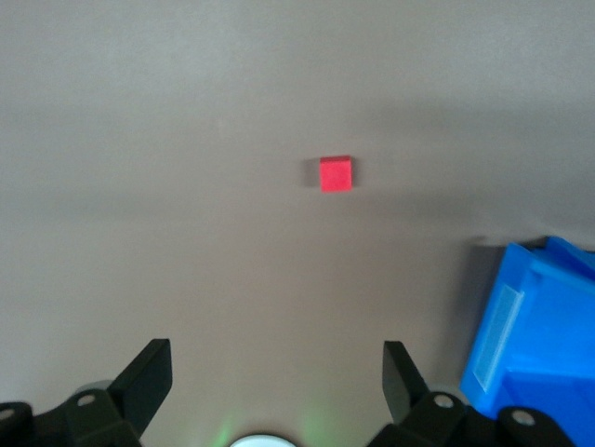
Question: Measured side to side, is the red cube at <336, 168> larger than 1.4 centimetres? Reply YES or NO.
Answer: YES.

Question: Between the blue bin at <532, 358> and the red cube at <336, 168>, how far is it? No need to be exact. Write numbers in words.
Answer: Forty-one centimetres.

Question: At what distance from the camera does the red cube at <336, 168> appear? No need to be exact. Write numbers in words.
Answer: Forty centimetres.

